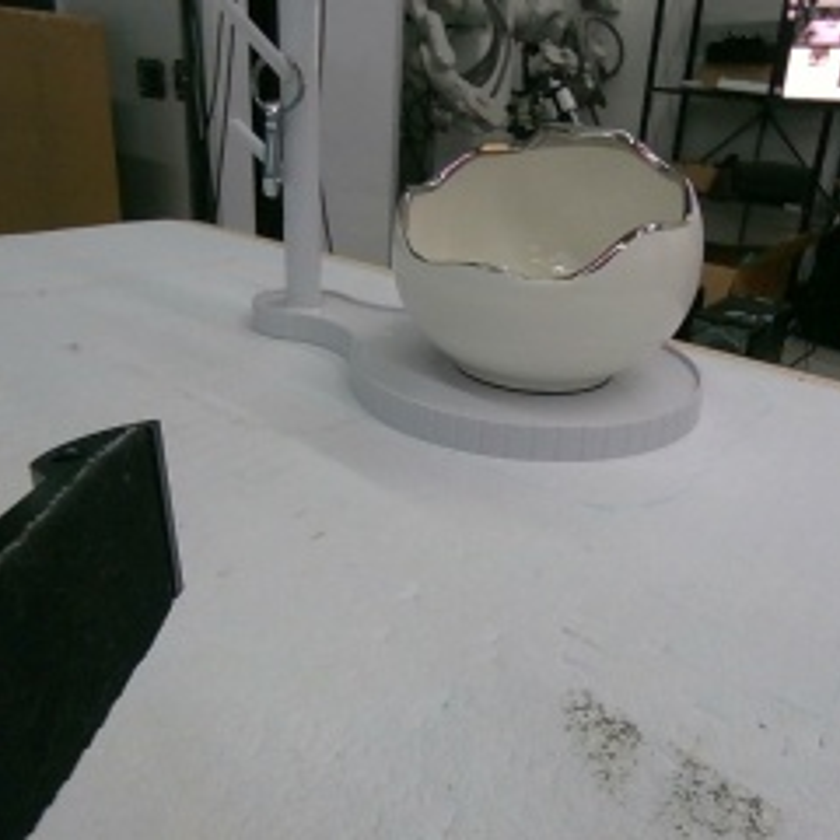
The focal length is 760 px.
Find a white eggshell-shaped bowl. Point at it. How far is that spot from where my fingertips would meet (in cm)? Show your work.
Where the fingertips would meet: at (514, 477), depth ~ 11.2 cm
White eggshell-shaped bowl: at (551, 232), depth ~ 37.8 cm
Forward = object depth - fingertip depth = 37.8 - 11.2 = 26.6 cm
Right of the fingertips ~ 4.0 cm
Down from the fingertips ~ -10.2 cm
Distance = sqrt(forward**2 + right**2 + down**2) = sqrt(26.6**2 + 4.0**2 + (-10.2)**2) = 28.8 cm
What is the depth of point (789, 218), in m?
2.778
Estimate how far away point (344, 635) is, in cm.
20.3
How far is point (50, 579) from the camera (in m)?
0.066
